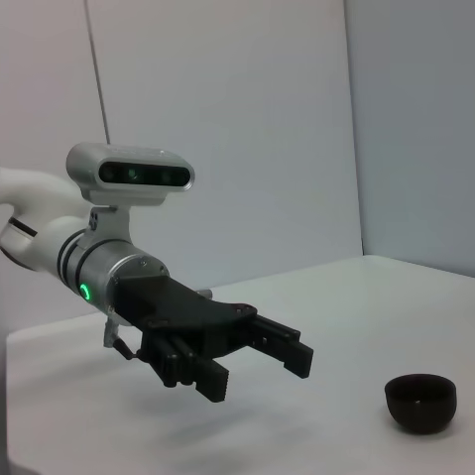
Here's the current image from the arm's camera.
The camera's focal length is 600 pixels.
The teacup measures 4.9 cm across.
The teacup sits 46.0 cm from the camera.
